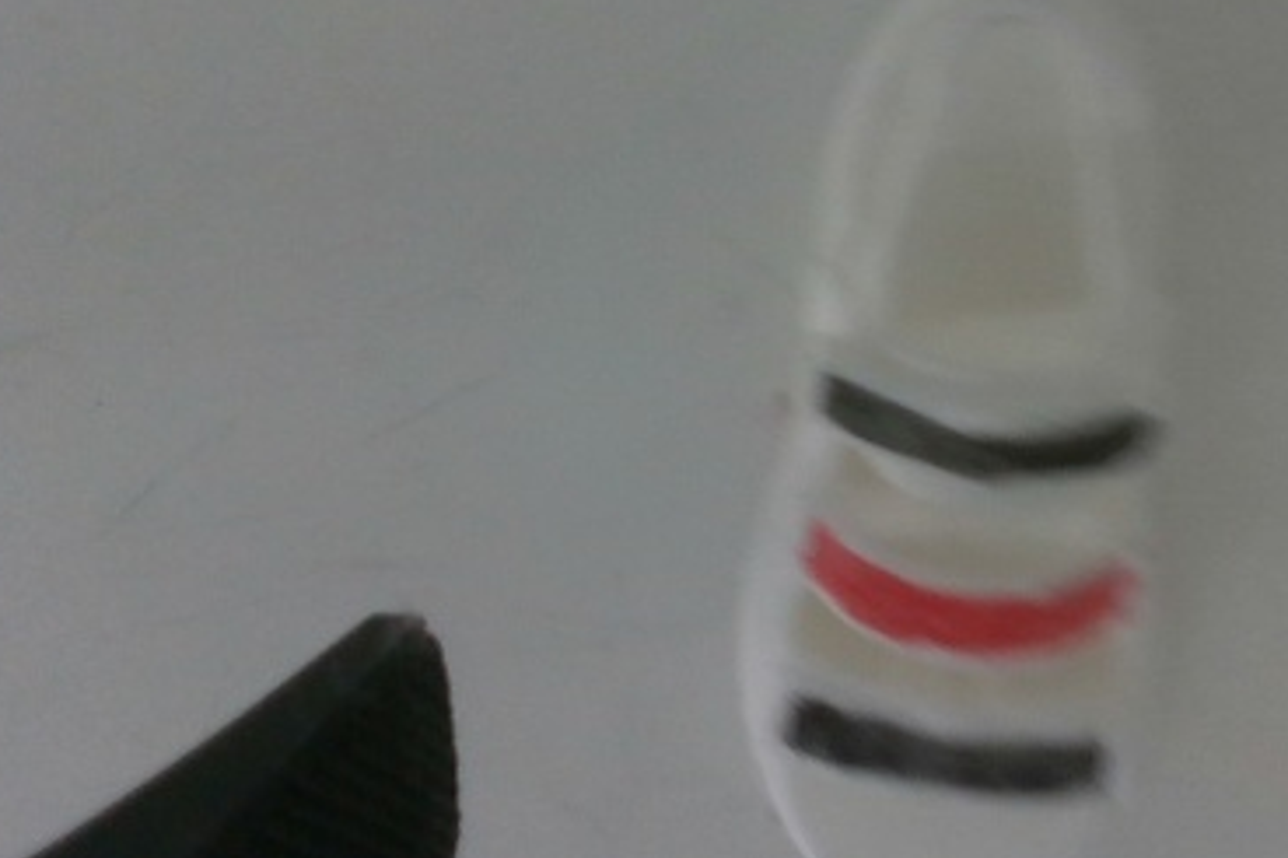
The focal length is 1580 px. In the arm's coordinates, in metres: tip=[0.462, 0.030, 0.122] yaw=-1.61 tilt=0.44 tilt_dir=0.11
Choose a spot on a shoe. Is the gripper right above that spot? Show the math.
Shoe: at (957, 436)
Going straight down, the gripper lands at: (943, 602)
Offset right in the image ≈ 0.002 m
Offset up in the image ≈ 0.021 m
Image right, in the arm's axes = (cos(yaw), sin(yaw)) = (cos(-1.61), sin(-1.61)) = (-0.039, -0.999)
Image up, in the arm's axes = (-sin(yaw), cos(yaw)) = (0.999, -0.039)
Move = offset right * image right + offset up * image up = 0.002 * (-0.039, -0.999) + 0.021 * (0.999, -0.039) = (0.021, -0.003) m
New position = tip + move = (0.462, 0.030) + (0.021, -0.003) = (0.483, 0.027) m
Distance to move = sqrt(0.021^2 + (-0.003)^2) = 0.021 m
Lined up (within 0.02 m)? 0.021 >= 0.02, so no
